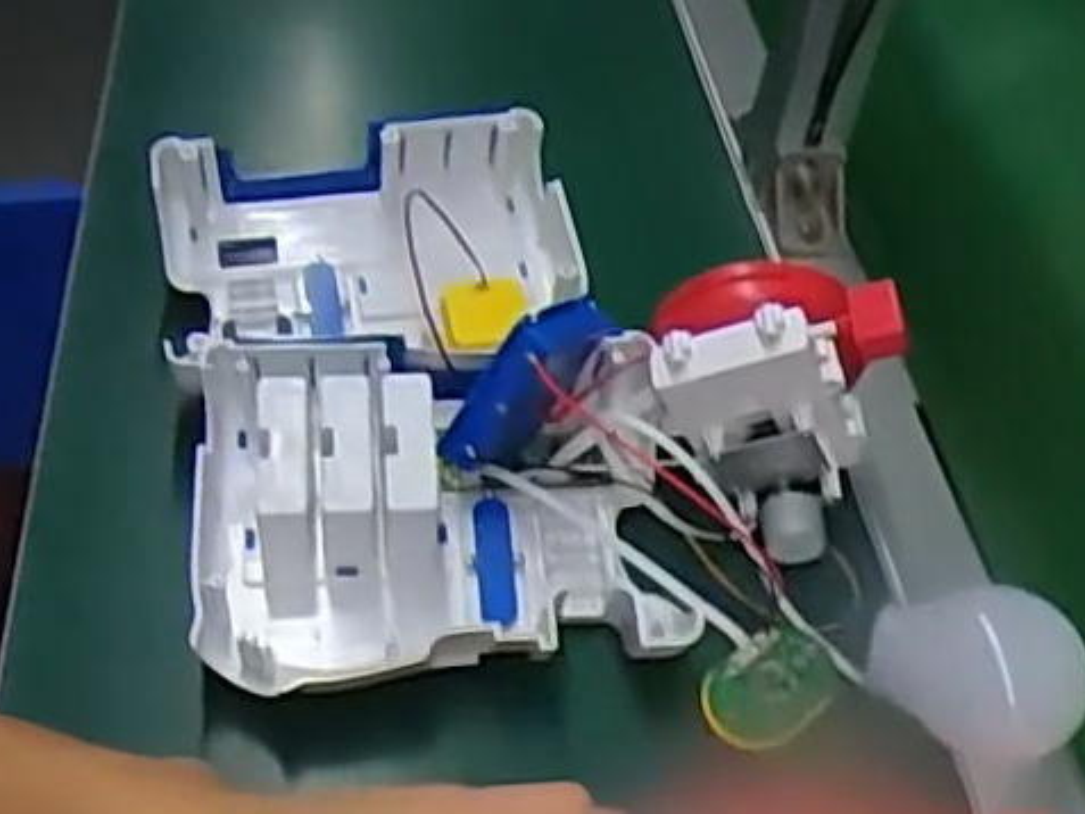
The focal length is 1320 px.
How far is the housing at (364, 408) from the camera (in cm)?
55.8
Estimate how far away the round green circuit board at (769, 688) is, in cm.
49.2
